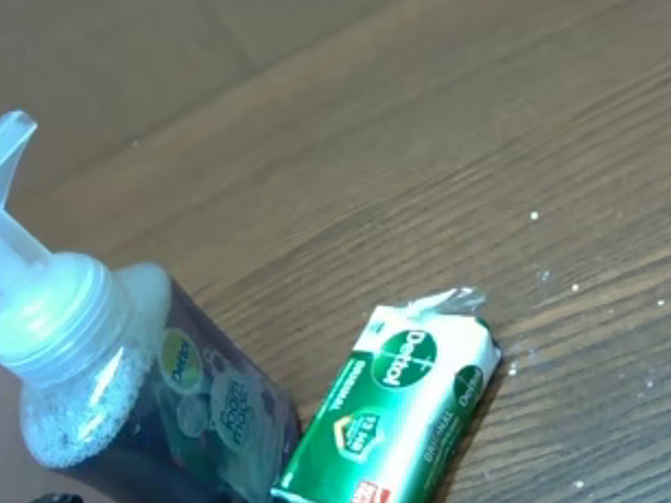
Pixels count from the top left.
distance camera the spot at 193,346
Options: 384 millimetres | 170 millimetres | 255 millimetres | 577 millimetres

255 millimetres

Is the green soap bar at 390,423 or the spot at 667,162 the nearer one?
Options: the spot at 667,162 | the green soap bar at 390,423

the green soap bar at 390,423

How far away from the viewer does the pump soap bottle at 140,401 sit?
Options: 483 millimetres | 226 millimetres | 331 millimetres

226 millimetres

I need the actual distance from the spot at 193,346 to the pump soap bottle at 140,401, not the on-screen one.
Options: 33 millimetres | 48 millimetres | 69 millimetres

33 millimetres

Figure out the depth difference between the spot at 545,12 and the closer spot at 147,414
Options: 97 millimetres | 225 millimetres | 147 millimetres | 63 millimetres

225 millimetres

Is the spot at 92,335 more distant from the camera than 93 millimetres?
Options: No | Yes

Yes

